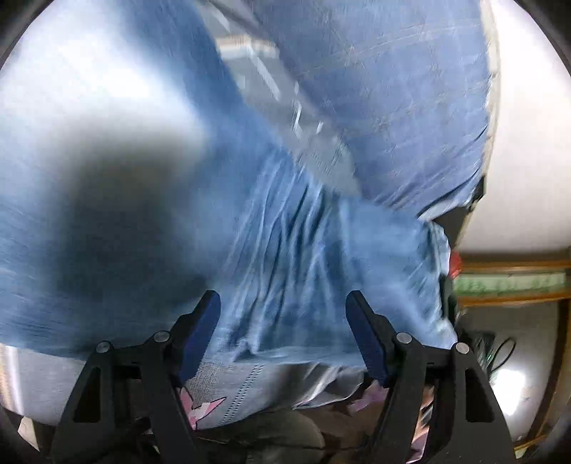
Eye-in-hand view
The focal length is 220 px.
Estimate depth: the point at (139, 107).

Estimated at 9.2 cm.

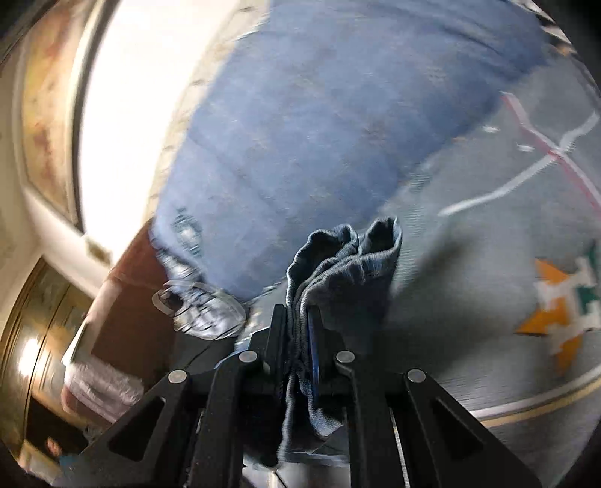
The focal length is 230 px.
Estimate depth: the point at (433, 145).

Estimated at 28.2 cm.

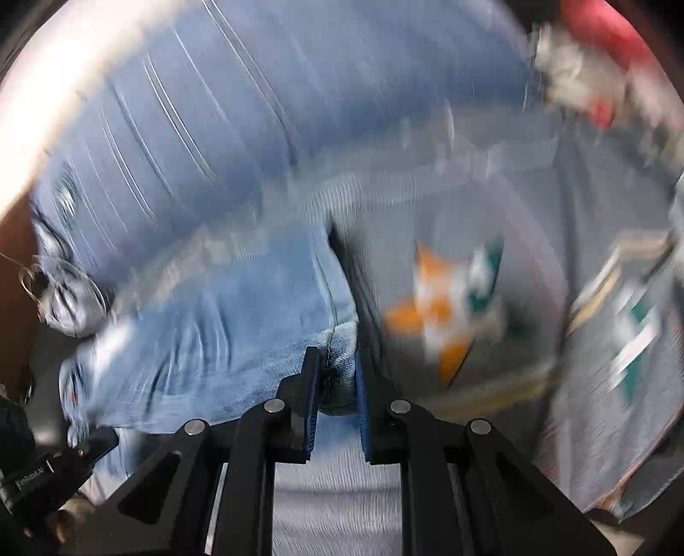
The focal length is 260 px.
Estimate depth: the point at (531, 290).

Estimated at 13.8 cm.

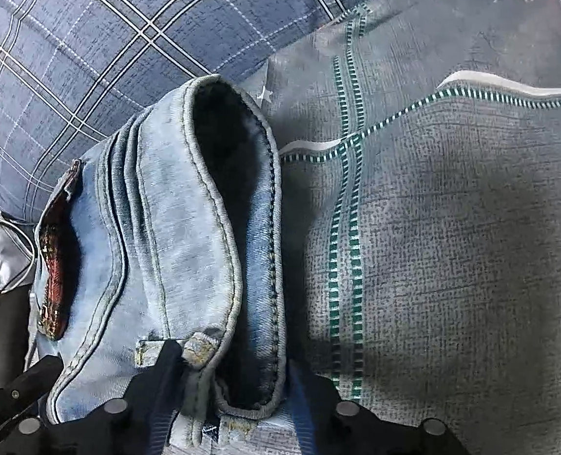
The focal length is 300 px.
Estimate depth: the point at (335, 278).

Estimated at 13.4 cm.

